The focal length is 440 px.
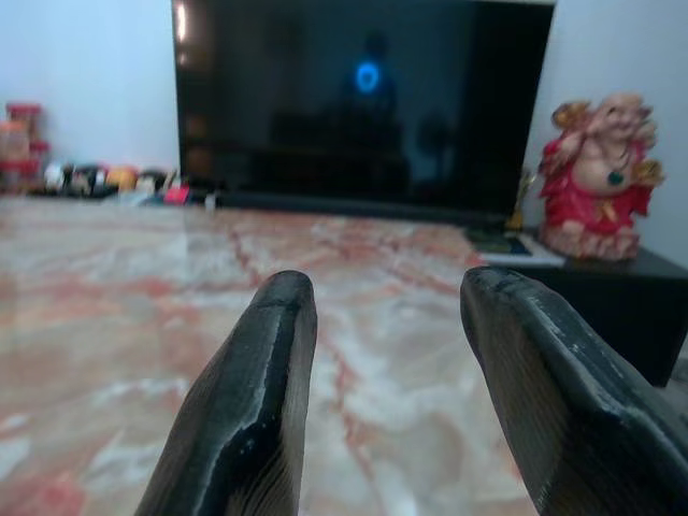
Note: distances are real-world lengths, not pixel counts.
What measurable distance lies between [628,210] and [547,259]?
34.3cm

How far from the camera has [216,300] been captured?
0.460 metres

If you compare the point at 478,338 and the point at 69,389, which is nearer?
the point at 478,338

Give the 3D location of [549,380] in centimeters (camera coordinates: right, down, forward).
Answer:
(3.0, 1.8, 6.3)

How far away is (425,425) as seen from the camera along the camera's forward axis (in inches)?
11.79

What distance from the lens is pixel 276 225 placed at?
29.58 inches

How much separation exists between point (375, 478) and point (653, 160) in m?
1.295

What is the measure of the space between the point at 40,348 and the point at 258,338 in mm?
381

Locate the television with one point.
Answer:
[360,102]

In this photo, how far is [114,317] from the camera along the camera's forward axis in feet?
1.362

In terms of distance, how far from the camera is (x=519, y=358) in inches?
2.86

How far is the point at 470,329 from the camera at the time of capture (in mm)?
101

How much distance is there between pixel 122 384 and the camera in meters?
0.323

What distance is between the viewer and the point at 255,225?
0.752m

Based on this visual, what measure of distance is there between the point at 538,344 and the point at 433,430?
0.832ft

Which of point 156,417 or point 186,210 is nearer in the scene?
point 156,417

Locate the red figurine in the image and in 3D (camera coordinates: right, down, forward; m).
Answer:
(602, 177), at (0.709, -0.208, 1.196)

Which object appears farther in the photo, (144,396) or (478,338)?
(144,396)

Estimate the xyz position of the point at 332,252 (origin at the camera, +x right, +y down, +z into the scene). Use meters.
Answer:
(-0.015, -0.002, 0.632)
